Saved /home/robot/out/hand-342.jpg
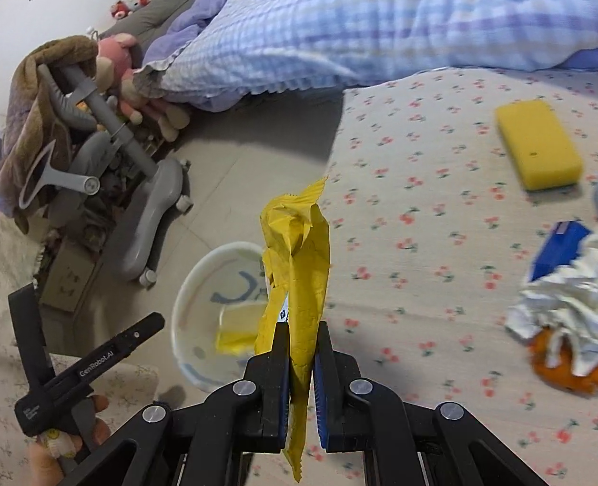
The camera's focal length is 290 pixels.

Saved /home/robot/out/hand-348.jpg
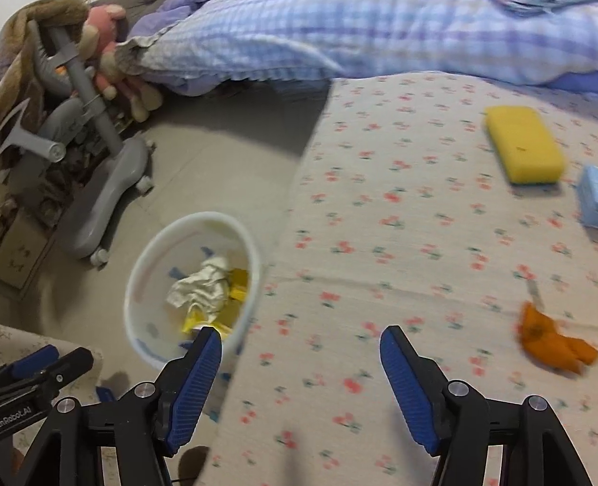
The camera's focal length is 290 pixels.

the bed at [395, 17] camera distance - 343 millimeters
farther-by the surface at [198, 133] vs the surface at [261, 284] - 817 millimeters
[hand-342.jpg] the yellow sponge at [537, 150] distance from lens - 169 millimeters
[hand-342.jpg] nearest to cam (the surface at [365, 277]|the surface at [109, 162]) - the surface at [365, 277]
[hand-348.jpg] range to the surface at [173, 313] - 379 millimeters
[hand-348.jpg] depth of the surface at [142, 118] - 1294 millimeters
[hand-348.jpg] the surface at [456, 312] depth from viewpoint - 179 millimeters
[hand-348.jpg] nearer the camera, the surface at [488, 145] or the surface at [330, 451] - the surface at [330, 451]
